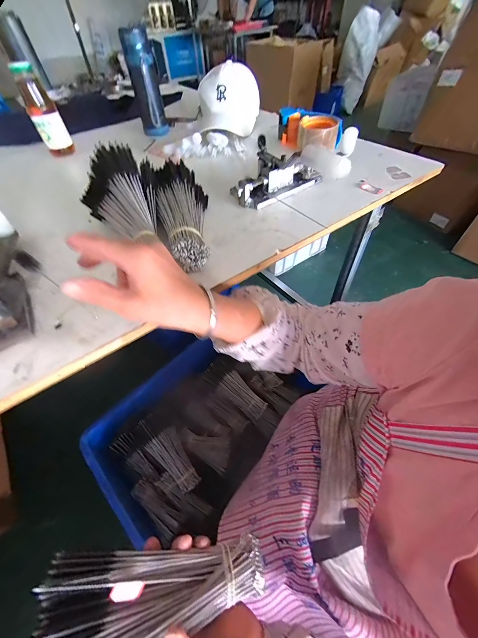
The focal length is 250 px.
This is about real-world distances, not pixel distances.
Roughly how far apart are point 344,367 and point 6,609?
1.055 metres

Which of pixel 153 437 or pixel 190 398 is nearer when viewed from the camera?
pixel 153 437

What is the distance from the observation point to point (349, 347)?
26.7 cm

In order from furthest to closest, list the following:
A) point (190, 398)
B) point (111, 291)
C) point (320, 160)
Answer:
point (190, 398) > point (320, 160) > point (111, 291)

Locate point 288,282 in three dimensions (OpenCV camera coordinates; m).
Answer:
(0.262, -0.196, 1.354)

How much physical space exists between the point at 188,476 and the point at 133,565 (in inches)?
14.91

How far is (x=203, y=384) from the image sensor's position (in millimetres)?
725

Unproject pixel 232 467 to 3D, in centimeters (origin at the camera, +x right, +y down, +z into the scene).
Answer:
(-1.7, 35.9, 61.2)

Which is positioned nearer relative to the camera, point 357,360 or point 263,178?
point 357,360

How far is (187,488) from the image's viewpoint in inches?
22.94

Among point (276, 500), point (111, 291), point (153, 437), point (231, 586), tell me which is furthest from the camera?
point (153, 437)

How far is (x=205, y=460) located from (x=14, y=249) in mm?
577

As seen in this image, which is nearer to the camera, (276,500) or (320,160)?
(320,160)

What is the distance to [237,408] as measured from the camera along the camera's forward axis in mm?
713

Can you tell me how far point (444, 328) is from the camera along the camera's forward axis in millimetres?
179

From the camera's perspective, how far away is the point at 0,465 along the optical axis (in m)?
0.670

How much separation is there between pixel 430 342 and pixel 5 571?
1.140 metres

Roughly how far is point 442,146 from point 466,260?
23.78 inches

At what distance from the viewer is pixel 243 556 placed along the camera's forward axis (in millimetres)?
255

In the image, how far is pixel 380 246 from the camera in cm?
134.7

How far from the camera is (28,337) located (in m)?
0.281

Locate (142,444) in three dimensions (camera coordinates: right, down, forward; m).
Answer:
(-0.237, 0.308, 0.625)

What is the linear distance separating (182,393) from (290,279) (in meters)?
0.868
